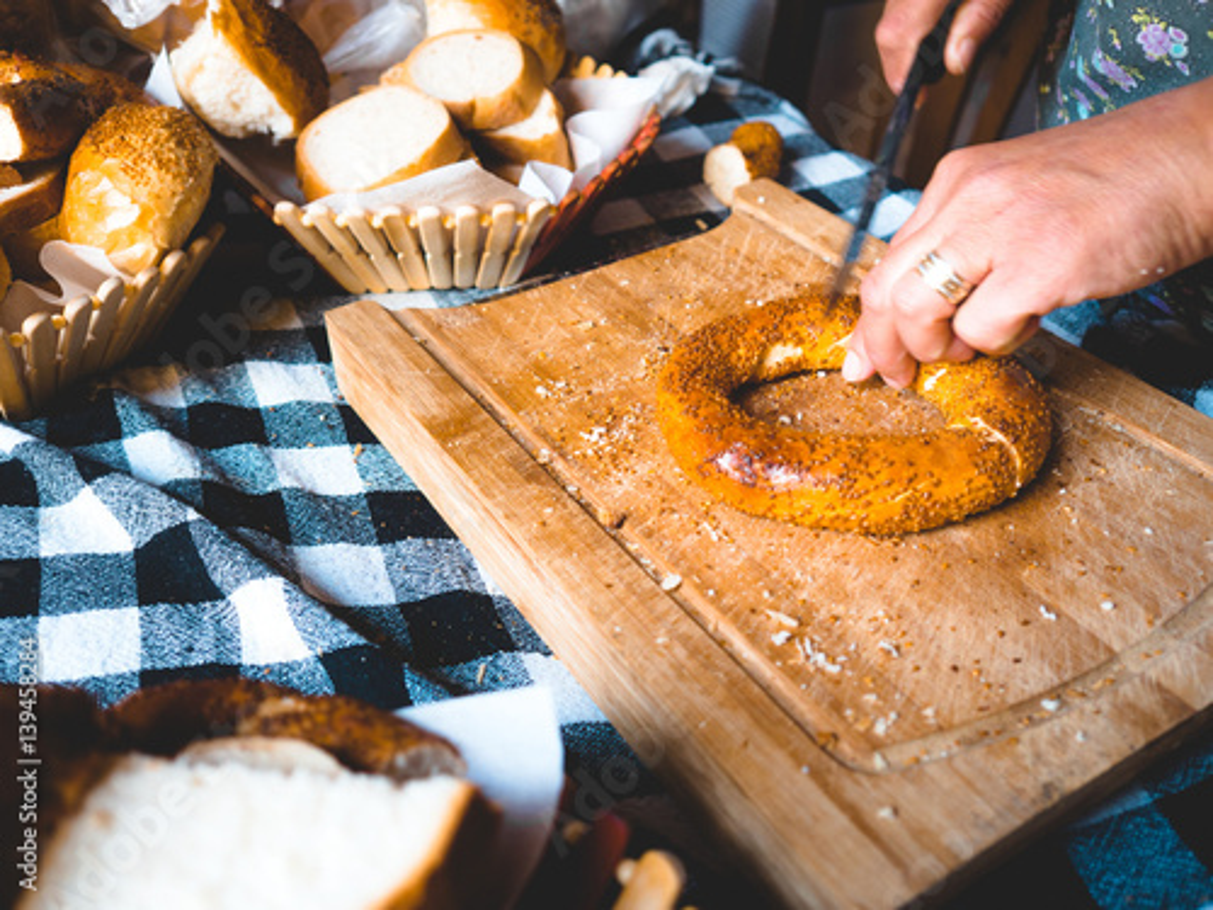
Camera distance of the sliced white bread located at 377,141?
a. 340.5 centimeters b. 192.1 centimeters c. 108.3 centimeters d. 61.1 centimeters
d. 61.1 centimeters
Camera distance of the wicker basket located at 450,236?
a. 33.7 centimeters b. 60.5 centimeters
b. 60.5 centimeters
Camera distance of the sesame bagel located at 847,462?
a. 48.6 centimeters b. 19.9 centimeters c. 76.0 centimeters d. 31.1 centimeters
a. 48.6 centimeters
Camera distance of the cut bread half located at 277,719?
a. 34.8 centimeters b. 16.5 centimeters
a. 34.8 centimeters
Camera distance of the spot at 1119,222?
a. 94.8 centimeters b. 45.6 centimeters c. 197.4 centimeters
b. 45.6 centimeters
